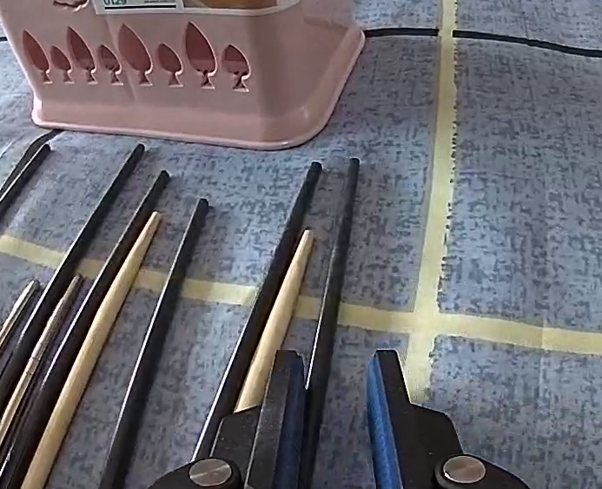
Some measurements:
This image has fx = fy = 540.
the surface at <65, 158> depth (from camera) (cm) = 20.2
farther object (the surface at <579, 208> | the surface at <97, 410>) = surface at <579, 208>
depth at the surface at <291, 32> (cm) = 16.6
3D distance between the surface at <579, 208> and the surface at <246, 73> (cm) = 12.1
the surface at <246, 73> camera range (cm) = 17.9
estimated 3D distance, the surface at <291, 32> to the surface at <65, 158> (cm) = 10.6
the surface at <263, 53> z-depth (cm) = 16.8
